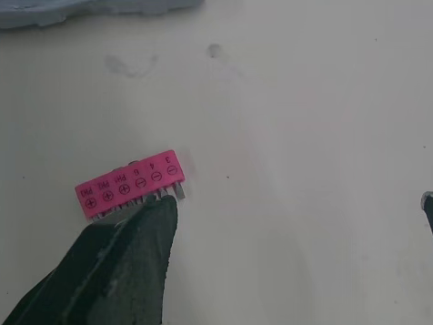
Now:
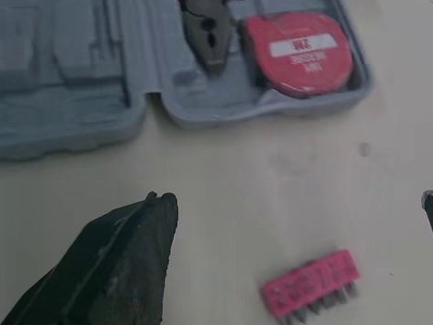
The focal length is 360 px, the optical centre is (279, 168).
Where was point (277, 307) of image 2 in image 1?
[89, 207]
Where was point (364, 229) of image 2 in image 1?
[201, 131]
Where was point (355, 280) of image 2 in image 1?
[180, 181]
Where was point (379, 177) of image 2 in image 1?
[226, 78]
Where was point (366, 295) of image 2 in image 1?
[194, 196]
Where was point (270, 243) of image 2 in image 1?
[92, 146]
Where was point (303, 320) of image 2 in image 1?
hidden
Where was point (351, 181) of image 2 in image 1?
[193, 83]
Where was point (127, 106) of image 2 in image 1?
out of view
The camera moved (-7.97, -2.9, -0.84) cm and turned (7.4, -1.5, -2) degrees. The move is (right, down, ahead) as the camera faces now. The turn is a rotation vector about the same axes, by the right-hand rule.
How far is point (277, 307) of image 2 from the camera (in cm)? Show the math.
Match in image 1: (89, 207)
Lens distortion: small
Corrected for the turn = (89, 207) rotated by (-7.4, 1.5, 2) degrees = (95, 247)
Disparity in x = 95 - 277 = -182 px
Pixels from centre = 95 - 279 = -184 px
Depth = (focal length * move right - pixels from centre * move ahead) / disparity = (360 * (-7.97) - (-184) * (-0.84)) / (-182) = (-2869.2 - 154.56) / (-182) = -3023.76 / (-182) = 16.6 cm
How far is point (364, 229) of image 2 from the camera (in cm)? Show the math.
Match in image 1: (201, 131)
Lens distortion: small
Corrected for the turn = (201, 131) rotated by (-7.4, 1.5, 2) degrees = (212, 175)
Disparity in x = 212 - 364 = -152 px
Pixels from centre = 212 - 279 = -67 px
Depth = (focal length * move right - pixels from centre * move ahead) / disparity = (360 * (-7.97) - (-67) * (-0.84)) / (-152) = (-2869.2 - 56.28) / (-152) = -2925.48 / (-152) = 19.2 cm
